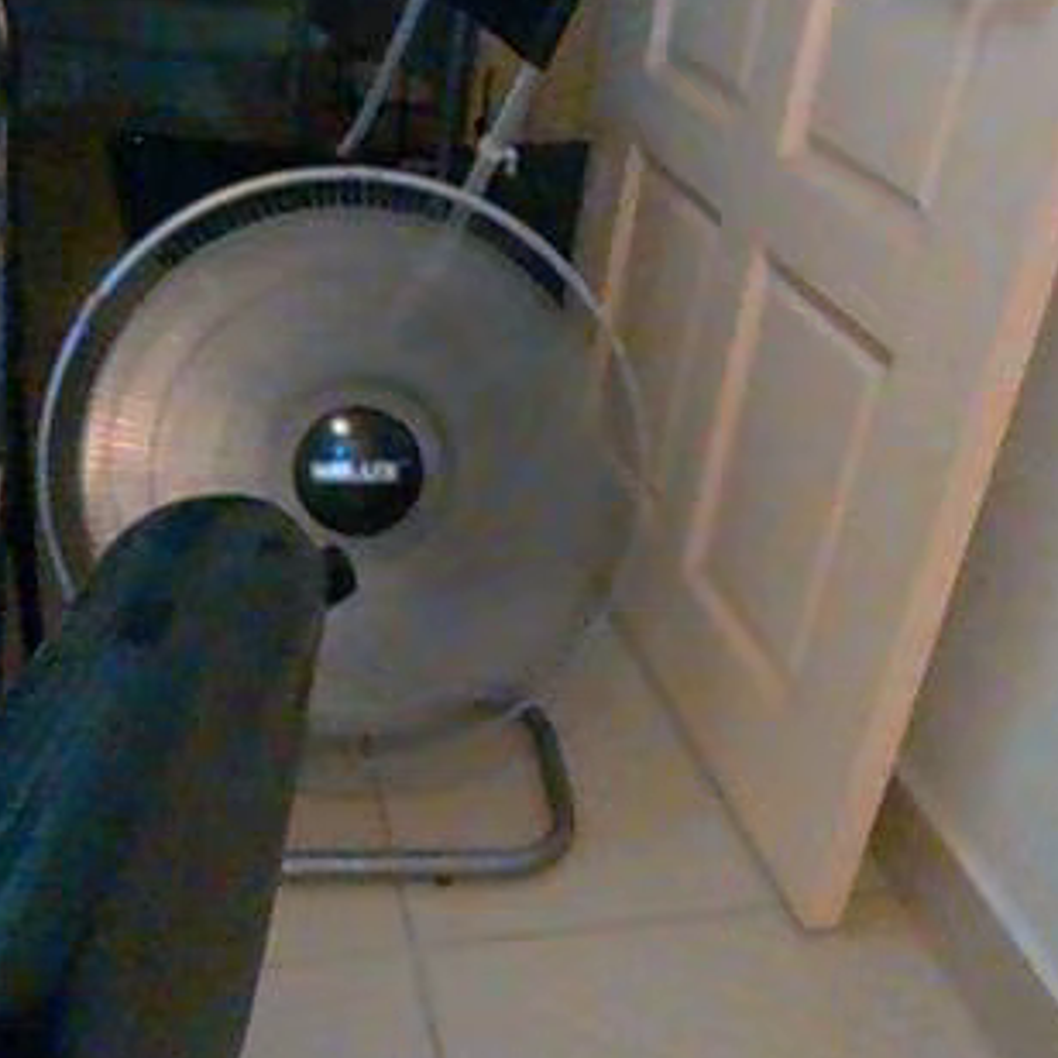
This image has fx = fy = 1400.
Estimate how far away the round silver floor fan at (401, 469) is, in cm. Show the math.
Real size ≈ 42.8 cm
Endpoints: (61, 346), (627, 551)
Apparent size = √((627 - 61)² + (551 - 346)²) = 602 px
Distance from the camera = focal length × real size / apparent size = 1400 × 42.8 / 602 = 99.5 cm
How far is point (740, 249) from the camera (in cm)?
116.2
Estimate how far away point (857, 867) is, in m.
1.056
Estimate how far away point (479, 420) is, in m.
1.010
